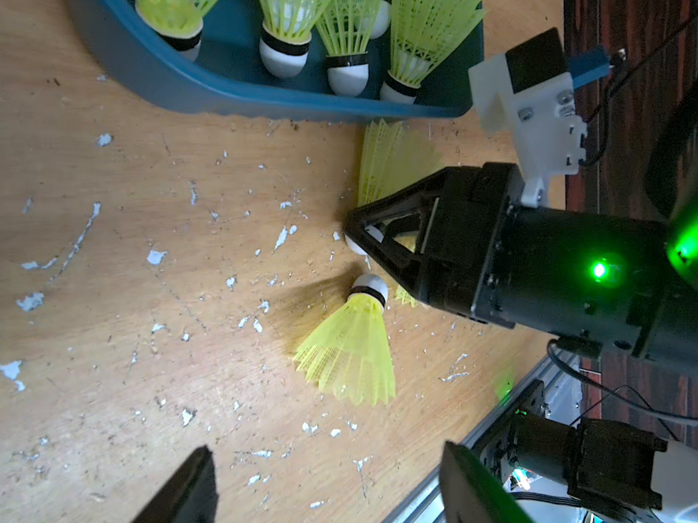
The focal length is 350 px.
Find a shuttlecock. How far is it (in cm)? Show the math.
Position in the image: (344, 356)
Endpoints: (301, 344), (387, 338)
Size in the image = sqrt((387 - 301)^2 + (344 - 338)^2) = 86 px
True size: about 5.7 cm
Distance = focal length * true size / size in the image = 350 * 5.7 / 86 = 23.2 cm
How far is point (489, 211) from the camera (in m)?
0.165
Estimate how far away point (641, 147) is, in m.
0.549
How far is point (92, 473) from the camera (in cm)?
15.8
